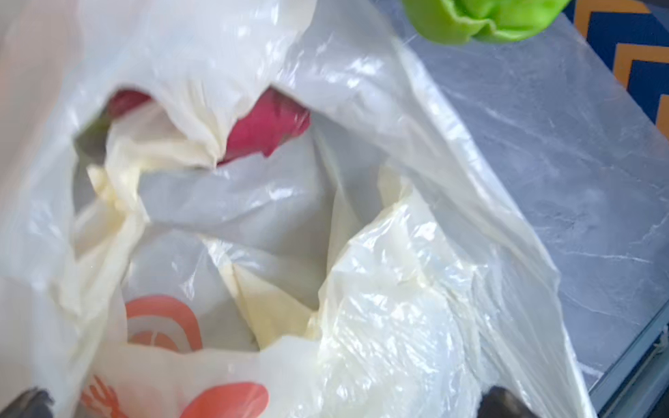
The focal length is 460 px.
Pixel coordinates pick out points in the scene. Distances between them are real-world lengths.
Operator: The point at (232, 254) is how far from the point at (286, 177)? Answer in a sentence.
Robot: The estimated distance from the point at (232, 254) to the point at (286, 177) is 7.2 cm.
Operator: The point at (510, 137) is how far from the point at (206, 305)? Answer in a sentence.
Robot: The estimated distance from the point at (510, 137) to the point at (206, 305) is 33.9 cm.
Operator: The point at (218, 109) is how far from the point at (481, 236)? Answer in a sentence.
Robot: The estimated distance from the point at (218, 109) to the point at (481, 236) is 16.3 cm.
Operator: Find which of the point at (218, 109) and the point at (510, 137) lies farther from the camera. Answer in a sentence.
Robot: Of the point at (218, 109) and the point at (510, 137), the one farther from the camera is the point at (510, 137).
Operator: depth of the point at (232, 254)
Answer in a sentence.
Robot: In this image, the depth of the point at (232, 254) is roughly 25.8 cm.
